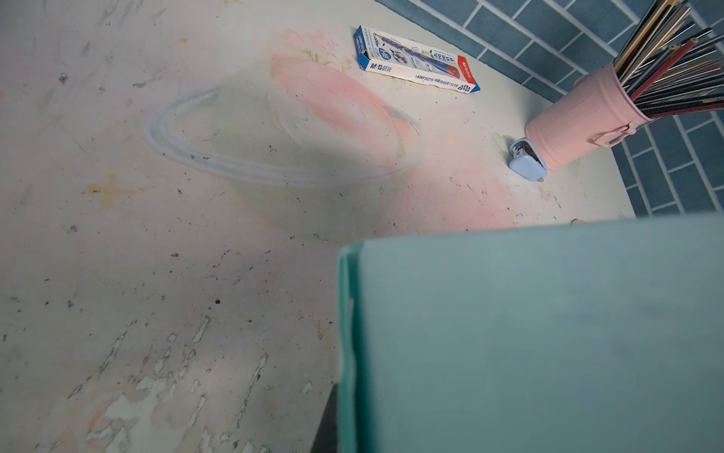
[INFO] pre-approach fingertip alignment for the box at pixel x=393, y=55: 5.6 cm to the right, 14.5 cm up
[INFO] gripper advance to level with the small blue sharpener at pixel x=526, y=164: 31.5 cm
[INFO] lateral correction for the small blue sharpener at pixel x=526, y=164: 25.8 cm to the right
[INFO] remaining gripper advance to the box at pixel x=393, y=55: 32.2 cm
